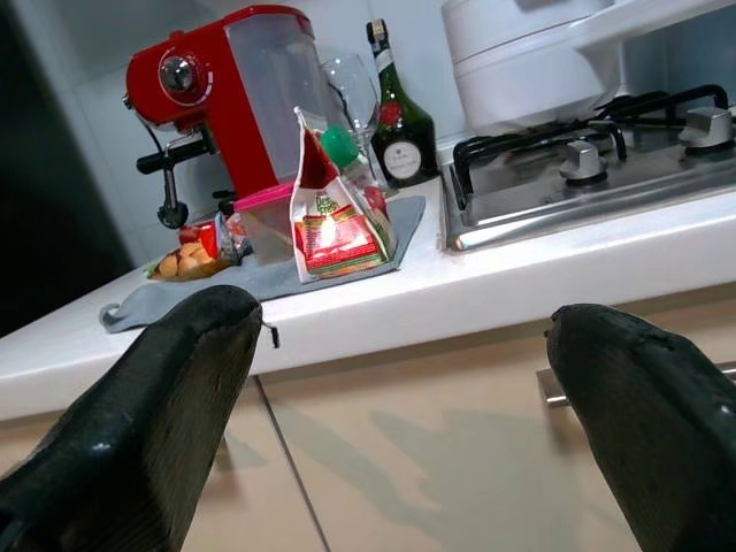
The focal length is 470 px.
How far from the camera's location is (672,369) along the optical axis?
6.8 centimetres

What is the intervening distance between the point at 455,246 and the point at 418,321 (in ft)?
0.21

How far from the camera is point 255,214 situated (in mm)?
417

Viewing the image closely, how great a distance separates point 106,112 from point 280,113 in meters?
0.47

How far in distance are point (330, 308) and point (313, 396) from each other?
73 mm

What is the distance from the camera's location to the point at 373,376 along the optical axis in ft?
1.01

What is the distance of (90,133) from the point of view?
0.88 metres

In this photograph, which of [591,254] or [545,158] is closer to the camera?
[591,254]

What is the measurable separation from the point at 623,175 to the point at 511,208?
7.7 centimetres

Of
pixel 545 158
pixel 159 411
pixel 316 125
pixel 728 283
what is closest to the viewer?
pixel 159 411

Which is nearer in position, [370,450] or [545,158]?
[370,450]

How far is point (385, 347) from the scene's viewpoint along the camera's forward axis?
28.8cm

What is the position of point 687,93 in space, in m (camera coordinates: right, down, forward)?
(0.287, -0.158, 0.416)

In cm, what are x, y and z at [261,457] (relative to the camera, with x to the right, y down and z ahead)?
(-7.9, 13.9, 34.6)

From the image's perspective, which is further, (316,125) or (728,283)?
(316,125)

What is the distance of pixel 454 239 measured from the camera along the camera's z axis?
31.6 centimetres

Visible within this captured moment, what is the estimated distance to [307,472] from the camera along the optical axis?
345 mm

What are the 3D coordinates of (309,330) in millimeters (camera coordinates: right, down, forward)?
(-36, 38, 292)

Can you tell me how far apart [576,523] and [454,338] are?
0.545 ft

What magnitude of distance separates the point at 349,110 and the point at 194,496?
69.3 cm

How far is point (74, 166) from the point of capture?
85.1cm

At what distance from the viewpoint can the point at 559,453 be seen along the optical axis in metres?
0.31

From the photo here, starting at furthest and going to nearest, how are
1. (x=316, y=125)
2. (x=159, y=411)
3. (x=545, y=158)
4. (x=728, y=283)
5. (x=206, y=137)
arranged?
(x=206, y=137)
(x=545, y=158)
(x=316, y=125)
(x=728, y=283)
(x=159, y=411)
